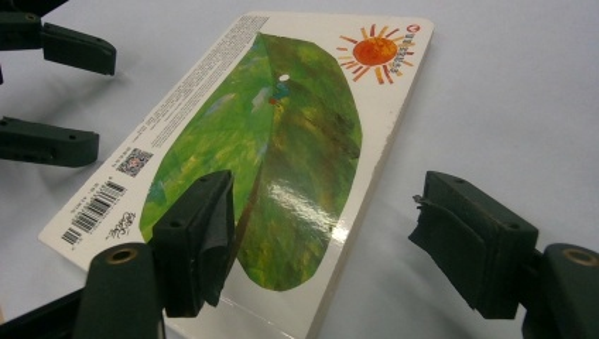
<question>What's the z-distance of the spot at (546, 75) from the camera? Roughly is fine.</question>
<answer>About 5 inches</answer>
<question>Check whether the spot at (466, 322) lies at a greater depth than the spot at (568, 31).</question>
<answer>No</answer>
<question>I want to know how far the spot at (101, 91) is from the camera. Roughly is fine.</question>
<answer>About 9 inches</answer>
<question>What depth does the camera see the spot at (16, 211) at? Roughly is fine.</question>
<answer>About 7 inches</answer>
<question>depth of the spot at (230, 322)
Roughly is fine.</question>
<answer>About 4 inches</answer>
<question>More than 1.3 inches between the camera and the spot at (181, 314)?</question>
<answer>Yes</answer>
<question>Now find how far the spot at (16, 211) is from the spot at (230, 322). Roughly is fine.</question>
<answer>About 6 inches</answer>
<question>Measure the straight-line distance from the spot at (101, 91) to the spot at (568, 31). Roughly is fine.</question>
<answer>About 11 inches</answer>
